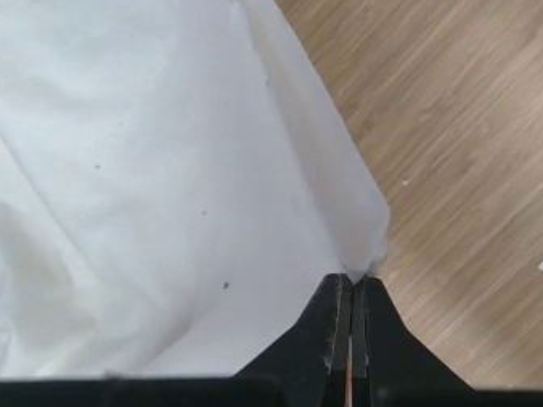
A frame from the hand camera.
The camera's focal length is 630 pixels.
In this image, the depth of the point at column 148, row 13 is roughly thirty-two centimetres.
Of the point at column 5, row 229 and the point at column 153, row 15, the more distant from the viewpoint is the point at column 5, row 229.
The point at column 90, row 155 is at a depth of thirty-four centimetres.
